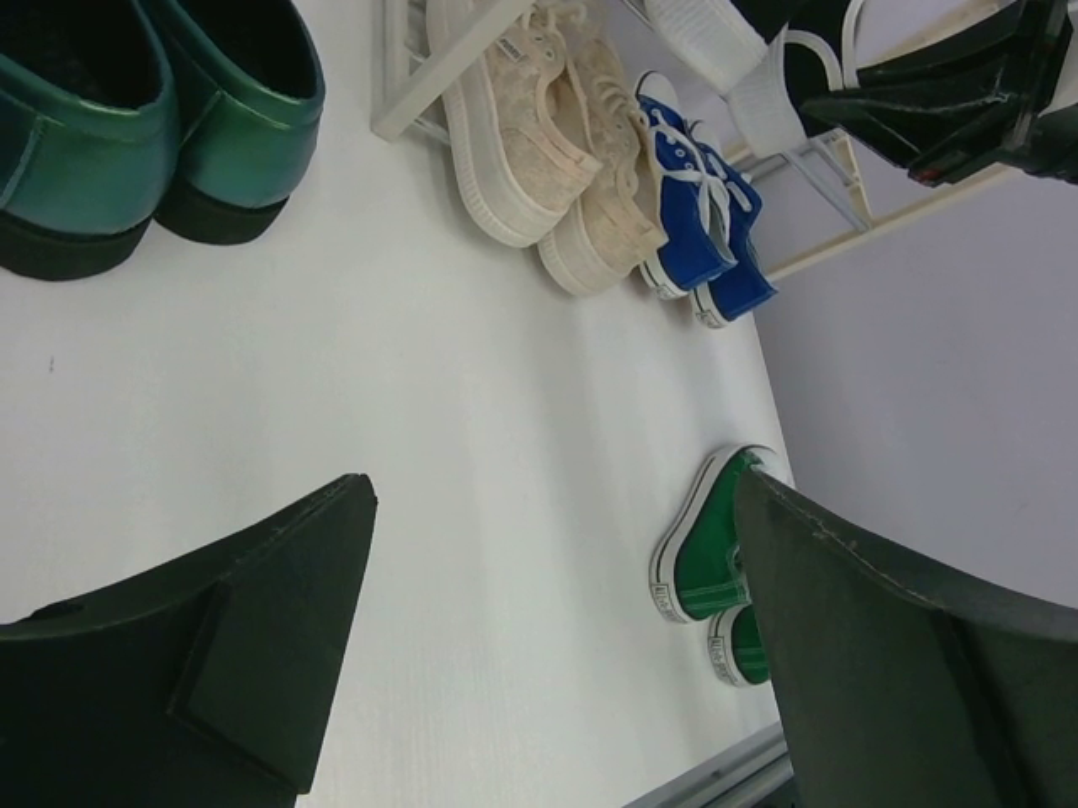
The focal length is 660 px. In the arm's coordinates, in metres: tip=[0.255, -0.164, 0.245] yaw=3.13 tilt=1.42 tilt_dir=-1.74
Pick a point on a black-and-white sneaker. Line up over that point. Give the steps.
Black-and-white sneaker: at (720, 37)
Spot straight below the gripper: (187, 615)
Gap right in the picture ~ 0.128 m
Gap up in the picture ~ 0.298 m
Picture right, in the arm's axes = (cos(yaw), sin(yaw)) = (cos(3.13), sin(3.13)) = (-1.000, 0.012)
Picture up, in the arm's axes = (-sin(yaw), cos(yaw)) = (-0.012, -1.000)
Move = gap right * picture right + gap up * picture up = 0.128 * (-1.000, 0.012) + 0.298 * (-0.012, -1.000) = (-0.132, -0.296) m
Goal = tip + move = (0.255, -0.164) + (-0.132, -0.296) = (0.123, -0.460) m
Length of the move = sqrt((-0.132)**2 + (-0.296)**2) = 0.324 m
Already lined up (within 0.02 m)? 0.324 >= 0.02, so no
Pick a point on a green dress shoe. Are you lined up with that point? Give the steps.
Green dress shoe: at (54, 46)
Spot straight below the gripper: (187, 615)
Gap right in the picture ~ -0.127 m
Gap up in the picture ~ 0.223 m
Picture right, in the arm's axes = (cos(yaw), sin(yaw)) = (cos(3.13), sin(3.13)) = (-1.000, 0.012)
Picture up, in the arm's axes = (-sin(yaw), cos(yaw)) = (-0.012, -1.000)
Move = gap right * picture right + gap up * picture up = -0.127 * (-1.000, 0.012) + 0.223 * (-0.012, -1.000) = (0.124, -0.225) m
Goal = tip + move = (0.255, -0.164) + (0.124, -0.225) = (0.379, -0.389) m
Length of the move = sqrt(0.124**2 + (-0.225)**2) = 0.257 m
Lined up (within 0.02 m)? 0.257 >= 0.02, so no
